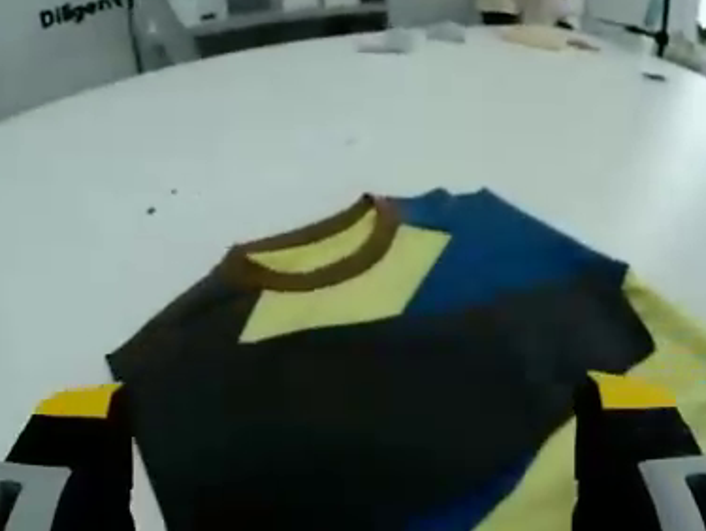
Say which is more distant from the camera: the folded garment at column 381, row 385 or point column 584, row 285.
point column 584, row 285

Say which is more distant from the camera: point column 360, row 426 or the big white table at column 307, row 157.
big white table at column 307, row 157

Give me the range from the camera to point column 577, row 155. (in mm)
414

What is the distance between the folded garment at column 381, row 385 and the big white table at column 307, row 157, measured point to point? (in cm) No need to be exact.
27

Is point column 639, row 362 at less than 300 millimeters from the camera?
Yes

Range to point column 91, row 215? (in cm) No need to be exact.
32

